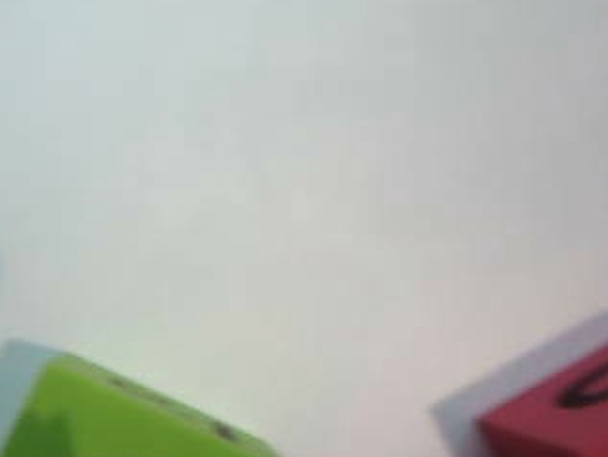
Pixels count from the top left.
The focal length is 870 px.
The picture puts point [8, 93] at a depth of 8 inches.
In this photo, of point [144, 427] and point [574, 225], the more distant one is point [574, 225].
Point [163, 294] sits 8 inches from the camera.
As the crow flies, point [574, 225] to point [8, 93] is 6 inches.
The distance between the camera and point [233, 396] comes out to 8 inches.
